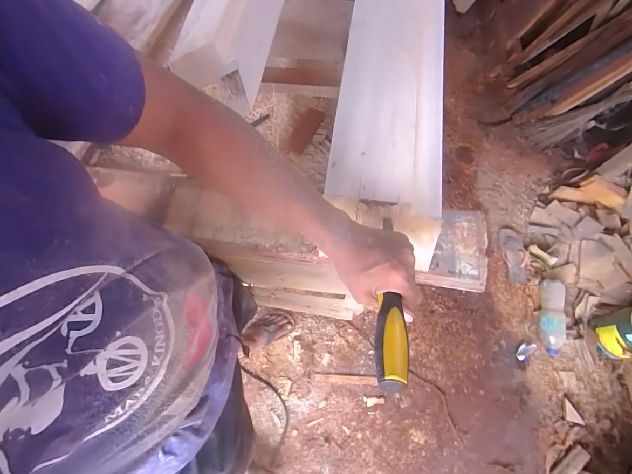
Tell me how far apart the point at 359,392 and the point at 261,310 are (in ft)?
1.55

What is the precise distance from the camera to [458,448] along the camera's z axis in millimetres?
1099

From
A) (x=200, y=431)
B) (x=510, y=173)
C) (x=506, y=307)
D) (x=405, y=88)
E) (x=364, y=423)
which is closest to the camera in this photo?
(x=200, y=431)

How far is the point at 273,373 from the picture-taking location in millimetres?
1176

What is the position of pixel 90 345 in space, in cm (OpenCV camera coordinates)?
(-15.8, 7.6, 22.2)

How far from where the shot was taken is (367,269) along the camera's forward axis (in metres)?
0.35

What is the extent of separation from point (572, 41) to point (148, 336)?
213.8 cm

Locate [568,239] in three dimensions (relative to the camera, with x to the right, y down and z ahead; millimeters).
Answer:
(1071, 11, 1353)

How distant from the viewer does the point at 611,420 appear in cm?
114.8

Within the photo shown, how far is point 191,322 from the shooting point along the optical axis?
1.113ft

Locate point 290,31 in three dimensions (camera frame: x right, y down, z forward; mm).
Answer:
(-137, -1126, 1740)

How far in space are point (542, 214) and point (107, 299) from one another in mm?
1647

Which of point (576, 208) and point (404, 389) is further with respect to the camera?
point (576, 208)

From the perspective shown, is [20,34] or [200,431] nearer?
[20,34]

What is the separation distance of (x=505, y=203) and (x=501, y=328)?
574 millimetres

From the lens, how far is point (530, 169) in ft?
5.22

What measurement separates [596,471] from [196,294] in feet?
4.99

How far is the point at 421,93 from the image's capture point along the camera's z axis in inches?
20.26

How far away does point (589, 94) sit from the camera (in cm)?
139.1

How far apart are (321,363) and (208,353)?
0.89 metres

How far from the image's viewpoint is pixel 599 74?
1292mm

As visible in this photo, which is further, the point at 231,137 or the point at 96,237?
the point at 231,137

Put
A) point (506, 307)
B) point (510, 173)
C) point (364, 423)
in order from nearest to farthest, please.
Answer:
point (364, 423) → point (506, 307) → point (510, 173)
